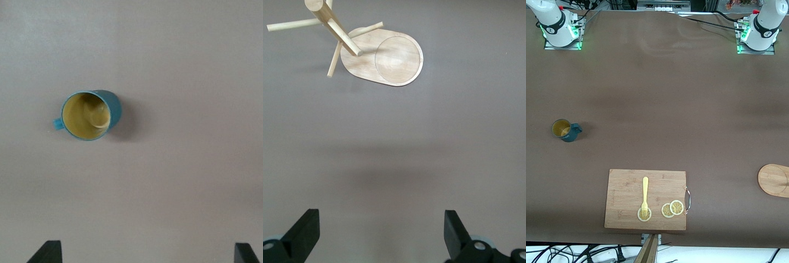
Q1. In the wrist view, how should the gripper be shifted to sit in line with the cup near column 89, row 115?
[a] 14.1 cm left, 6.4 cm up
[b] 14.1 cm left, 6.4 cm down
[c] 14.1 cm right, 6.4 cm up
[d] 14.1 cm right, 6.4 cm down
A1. [a]

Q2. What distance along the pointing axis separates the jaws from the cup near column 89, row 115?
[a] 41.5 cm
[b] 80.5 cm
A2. [a]

